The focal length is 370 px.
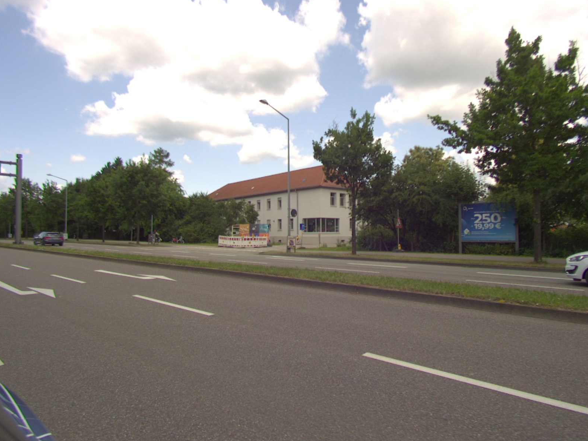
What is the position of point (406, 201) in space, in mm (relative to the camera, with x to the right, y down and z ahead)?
(8577, -1431, 27956)

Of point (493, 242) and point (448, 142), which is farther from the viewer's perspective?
point (493, 242)

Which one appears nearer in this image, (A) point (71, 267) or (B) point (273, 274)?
(B) point (273, 274)

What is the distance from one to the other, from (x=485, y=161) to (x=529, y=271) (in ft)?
19.1

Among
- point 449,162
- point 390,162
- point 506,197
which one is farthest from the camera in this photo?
point 449,162

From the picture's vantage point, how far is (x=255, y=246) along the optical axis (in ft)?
124

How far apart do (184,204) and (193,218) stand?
6837 mm

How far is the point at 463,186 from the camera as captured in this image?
2622 cm

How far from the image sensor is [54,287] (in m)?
9.54

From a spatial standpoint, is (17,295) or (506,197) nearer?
(17,295)

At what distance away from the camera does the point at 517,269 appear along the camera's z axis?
14.8m

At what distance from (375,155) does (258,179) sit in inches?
2207

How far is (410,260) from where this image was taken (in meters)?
18.7

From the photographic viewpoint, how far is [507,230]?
24045 millimetres

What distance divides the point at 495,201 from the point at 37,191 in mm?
76261

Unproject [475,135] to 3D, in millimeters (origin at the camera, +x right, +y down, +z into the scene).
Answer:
(7670, -3485, 15363)

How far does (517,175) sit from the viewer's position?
16.8m

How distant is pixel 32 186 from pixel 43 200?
42.4 feet

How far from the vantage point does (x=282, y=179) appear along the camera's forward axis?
222 ft

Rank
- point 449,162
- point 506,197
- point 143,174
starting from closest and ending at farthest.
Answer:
point 506,197 < point 449,162 < point 143,174

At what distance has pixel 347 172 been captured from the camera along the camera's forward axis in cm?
2255

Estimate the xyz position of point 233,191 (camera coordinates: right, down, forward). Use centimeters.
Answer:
(-1257, -583, 7785)

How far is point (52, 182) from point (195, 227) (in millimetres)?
30674
